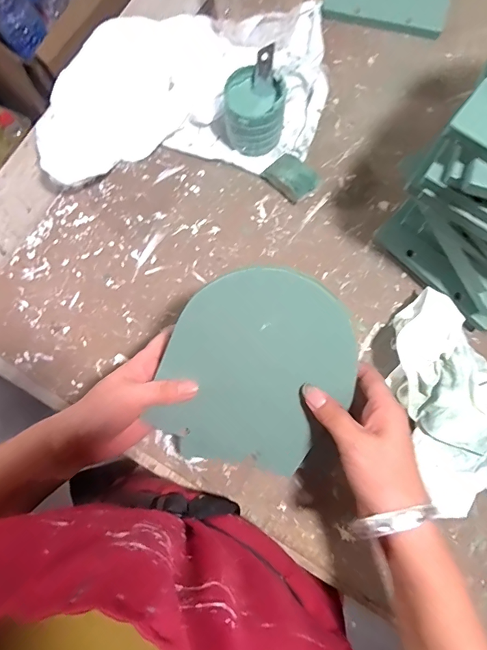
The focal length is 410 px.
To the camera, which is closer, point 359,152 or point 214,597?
point 214,597

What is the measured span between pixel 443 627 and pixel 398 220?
0.342m

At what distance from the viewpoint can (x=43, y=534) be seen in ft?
0.714

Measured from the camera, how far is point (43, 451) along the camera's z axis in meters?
0.315

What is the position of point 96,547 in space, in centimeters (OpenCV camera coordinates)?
(-7.6, 11.5, 21.2)

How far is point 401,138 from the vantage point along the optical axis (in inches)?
18.71

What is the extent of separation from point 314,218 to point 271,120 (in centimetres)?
11.1

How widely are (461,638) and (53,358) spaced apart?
40.6 centimetres

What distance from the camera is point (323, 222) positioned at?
0.456 metres

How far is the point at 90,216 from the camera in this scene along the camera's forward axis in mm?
461

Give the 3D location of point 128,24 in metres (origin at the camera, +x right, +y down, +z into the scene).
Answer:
(-0.131, -0.344, 0.470)

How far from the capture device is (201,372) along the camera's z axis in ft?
1.103

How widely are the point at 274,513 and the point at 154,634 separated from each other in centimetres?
25.1

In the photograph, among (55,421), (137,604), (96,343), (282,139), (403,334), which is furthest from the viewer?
(282,139)

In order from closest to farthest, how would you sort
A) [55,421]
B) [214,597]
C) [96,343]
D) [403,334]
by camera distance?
1. [214,597]
2. [55,421]
3. [403,334]
4. [96,343]

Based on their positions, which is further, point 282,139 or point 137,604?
point 282,139

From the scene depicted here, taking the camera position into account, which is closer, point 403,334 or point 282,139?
point 403,334

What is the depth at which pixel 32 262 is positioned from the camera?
45.2 cm

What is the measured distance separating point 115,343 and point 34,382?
93mm

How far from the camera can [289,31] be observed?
494 millimetres

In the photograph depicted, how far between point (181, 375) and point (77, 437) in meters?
0.092

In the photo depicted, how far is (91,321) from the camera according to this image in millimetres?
436

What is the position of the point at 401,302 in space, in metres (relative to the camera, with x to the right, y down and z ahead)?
(0.168, -0.024, 0.436)
